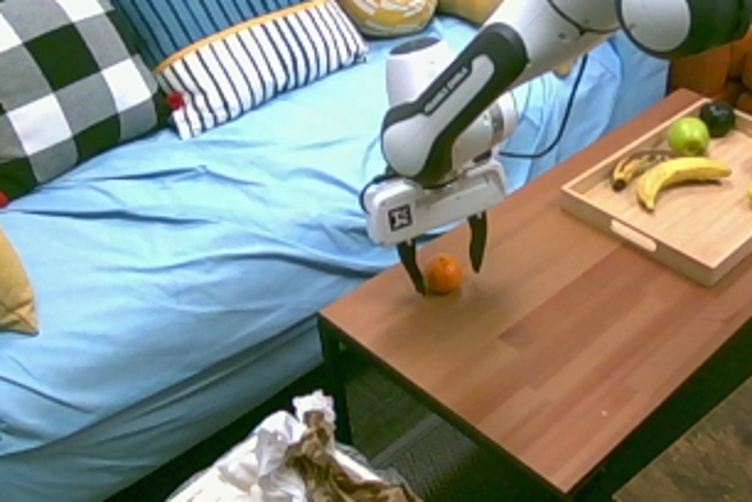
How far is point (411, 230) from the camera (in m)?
1.29
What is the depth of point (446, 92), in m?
1.05
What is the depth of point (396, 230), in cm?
128.4
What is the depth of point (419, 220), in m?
1.30
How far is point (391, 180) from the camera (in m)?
1.27
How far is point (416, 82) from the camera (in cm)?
119.7
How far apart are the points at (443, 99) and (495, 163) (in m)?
0.27
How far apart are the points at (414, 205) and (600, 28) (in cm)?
41.2
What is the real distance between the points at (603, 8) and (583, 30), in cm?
3.6
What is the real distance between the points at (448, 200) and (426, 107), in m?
0.25
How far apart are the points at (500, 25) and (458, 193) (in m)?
0.36
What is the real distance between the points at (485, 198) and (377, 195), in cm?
15.9
